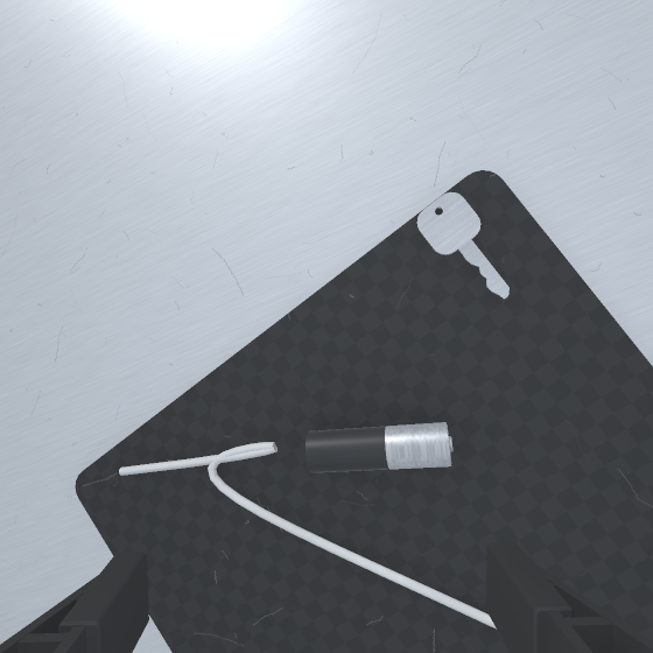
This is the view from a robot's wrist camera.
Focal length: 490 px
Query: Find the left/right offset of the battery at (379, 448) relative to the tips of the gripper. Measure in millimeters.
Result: right 30 millimeters
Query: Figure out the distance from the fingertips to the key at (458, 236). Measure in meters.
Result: 0.174 meters
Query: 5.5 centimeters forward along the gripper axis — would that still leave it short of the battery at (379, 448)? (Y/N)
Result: Y
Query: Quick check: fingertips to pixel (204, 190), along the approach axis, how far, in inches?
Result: 6.3 inches
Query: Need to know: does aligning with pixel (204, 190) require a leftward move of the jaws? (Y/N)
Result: Y
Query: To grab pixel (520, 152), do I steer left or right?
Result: right
